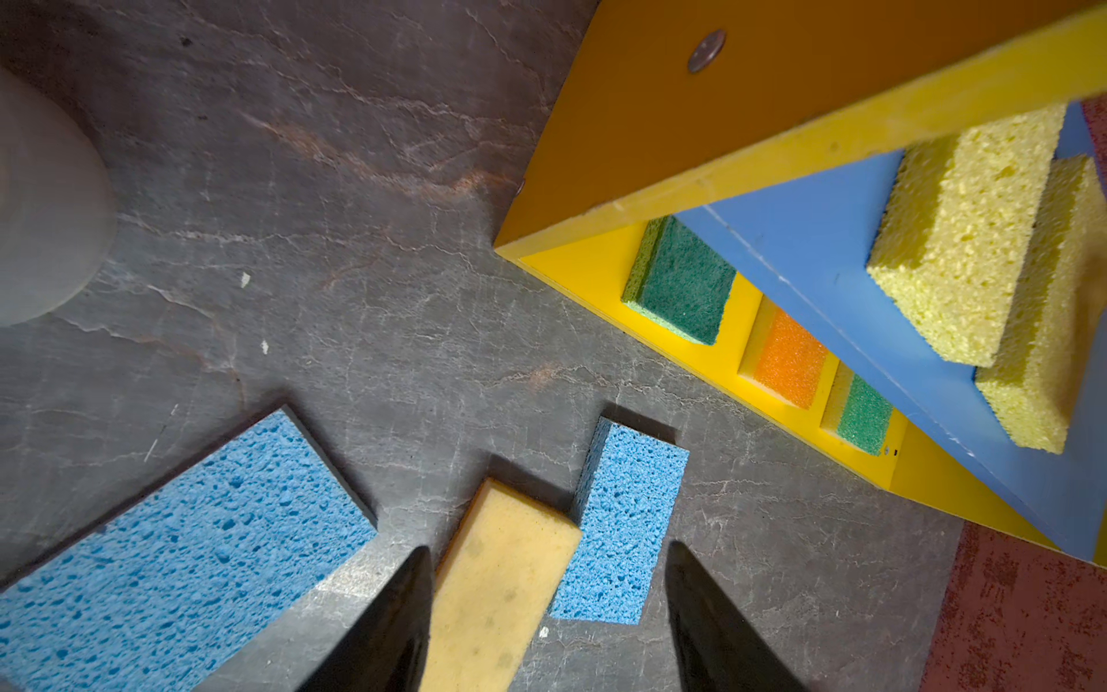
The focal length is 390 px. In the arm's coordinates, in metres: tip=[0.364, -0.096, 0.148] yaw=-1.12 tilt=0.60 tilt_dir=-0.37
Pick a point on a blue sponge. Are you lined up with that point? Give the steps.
Blue sponge: pixel (179, 540)
Where the gripper would land, going straight down: (434, 425)
Gap right in the picture ≈ -0.107 m
Gap up in the picture ≈ -0.030 m
Picture right, in the arm's axes = (cos(yaw), sin(yaw)) = (cos(-1.12), sin(-1.12)) = (0.436, -0.900)
Picture up, in the arm's axes = (-sin(yaw), cos(yaw)) = (0.900, 0.436)
Move = gap right × picture right + gap up × picture up = -0.107 × (0.436, -0.900) + (-0.030) × (0.900, 0.436) = (-0.074, 0.083) m
Goal = tip + move = (0.364, -0.096) + (-0.074, 0.083) = (0.290, -0.013) m
Distance to move = √((-0.074)² + 0.083²) = 0.111 m
Lined up (within 0.02 m)? 0.111 ≥ 0.02, so no
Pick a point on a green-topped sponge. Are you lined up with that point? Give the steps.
Green-topped sponge: pixel (682, 281)
Where the gripper would land, going straight down: (434, 425)
Gap right in the picture ≈ 0.149 m
Gap up in the picture ≈ 0.077 m
Picture right, in the arm's axes = (cos(yaw), sin(yaw)) = (cos(-1.12), sin(-1.12)) = (0.436, -0.900)
Picture up, in the arm's axes = (-sin(yaw), cos(yaw)) = (0.900, 0.436)
Move = gap right × picture right + gap up × picture up = 0.149 × (0.436, -0.900) + 0.077 × (0.900, 0.436) = (0.134, -0.101) m
Goal = tip + move = (0.364, -0.096) + (0.134, -0.101) = (0.498, -0.197) m
Distance to move = √(0.134² + (-0.101)²) = 0.168 m
Lined up (within 0.02 m)? 0.168 ≥ 0.02, so no
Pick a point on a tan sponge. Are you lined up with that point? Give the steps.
Tan sponge: pixel (497, 587)
Where the gripper would land, going straight down: (434, 425)
Gap right in the picture ≈ 0.029 m
Gap up in the picture ≈ -0.086 m
Picture right, in the arm's axes = (cos(yaw), sin(yaw)) = (cos(-1.12), sin(-1.12)) = (0.436, -0.900)
Picture up, in the arm's axes = (-sin(yaw), cos(yaw)) = (0.900, 0.436)
Move = gap right × picture right + gap up × picture up = 0.029 × (0.436, -0.900) + (-0.086) × (0.900, 0.436) = (-0.065, -0.064) m
Goal = tip + move = (0.364, -0.096) + (-0.065, -0.064) = (0.299, -0.160) m
Distance to move = √((-0.065)² + (-0.064)²) = 0.091 m
Lined up (within 0.02 m)? 0.091 ≥ 0.02, so no
